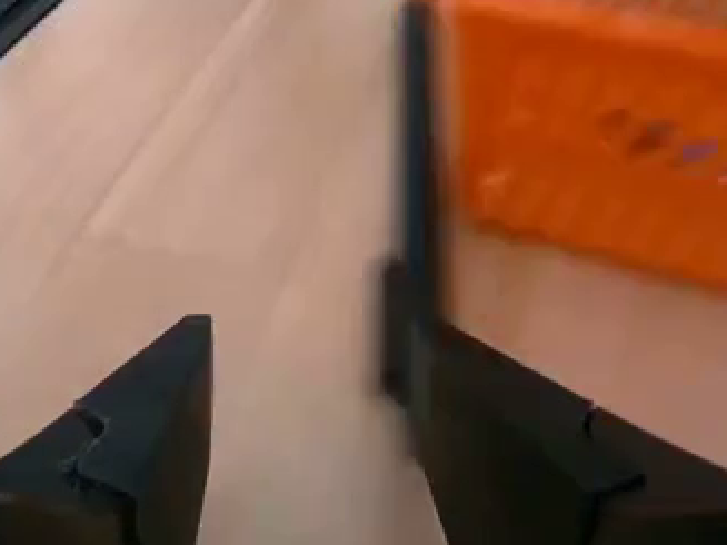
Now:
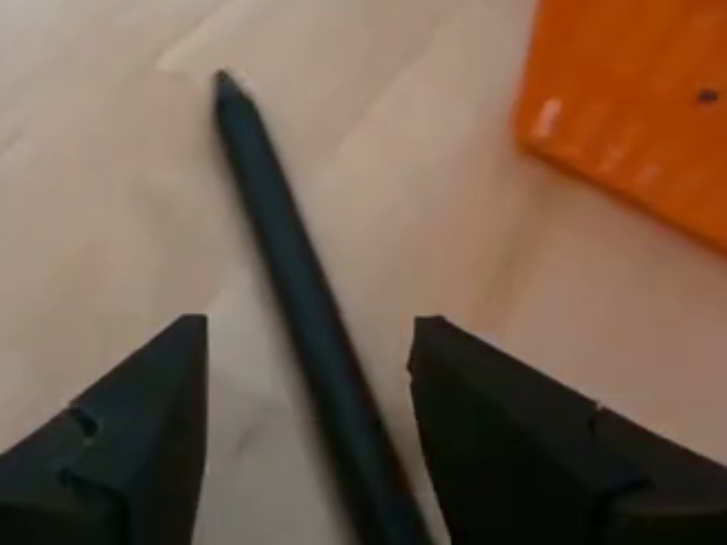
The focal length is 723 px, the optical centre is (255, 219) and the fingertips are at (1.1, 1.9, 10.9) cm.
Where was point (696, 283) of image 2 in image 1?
[688, 324]
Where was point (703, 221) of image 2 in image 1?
[674, 260]
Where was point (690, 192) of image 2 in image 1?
[651, 235]
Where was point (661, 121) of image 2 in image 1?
[600, 173]
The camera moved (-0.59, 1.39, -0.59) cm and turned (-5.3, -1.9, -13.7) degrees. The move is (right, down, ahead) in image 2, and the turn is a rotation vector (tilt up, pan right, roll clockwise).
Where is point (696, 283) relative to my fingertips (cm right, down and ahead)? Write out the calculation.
Match in image 1: (688, 324)
Lens distortion: small
With the camera's turn undone = (688, 324) rotated by (5.3, 1.9, 13.7) degrees = (684, 361)
Shift in y = 361 − 283 = 78 px
Pixels from centre = 361 − 219 = 142 px
Depth = (focal length × move down − pixels from centre × move ahead) / shift = (723 × 1.39 − 142 × (-0.59)) / 78 = (1004.97 − (-83.78)) / 78 = 1088.75 / 78 = 14.0 cm
Right of the camera = (x − centre x) × depth / focal length = (696 − 255) × 14.0 / 723 = 8.5 cm
Down from the camera = (y − centre y) × depth / focal length = (283 − 219) × 14.0 / 723 = 1.2 cm
Offset = (right, down, depth) − fingertips = (8.5, 1.2, 14.0) − (1.1, 1.9, 10.9) = (7.4, -0.7, 3.1) cm
Would closing now pinch that exact spot? no
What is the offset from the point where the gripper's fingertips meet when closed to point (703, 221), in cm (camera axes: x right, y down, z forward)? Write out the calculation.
Match in image 1: (674, 260)
Lens distortion: small
With the camera's turn undone = (674, 260) rotated by (5.3, 1.9, 13.7) degrees = (689, 296)
Shift in y = 296 − 221 = 75 px
Pixels from centre = 296 − 219 = 77 px
Depth = (focal length × move down − pixels from centre × move ahead) / shift = (723 × 1.39 − 77 × (-0.59)) / 75 = (1004.97 − (-45.43)) / 75 = 1050.4 / 75 = 14.0 cm
Right of the camera = (x − centre x) × depth / focal length = (703 − 255) × 14.0 / 723 = 8.7 cm
Down from the camera = (y − centre y) × depth / focal length = (221 − 219) × 14.0 / 723 = 0.0 cm
Offset = (right, down, depth) − fingertips = (8.7, 0.0, 14.0) − (1.1, 1.9, 10.9) = (7.6, -1.9, 3.1) cm
Would closing now pinch that exact spot? no
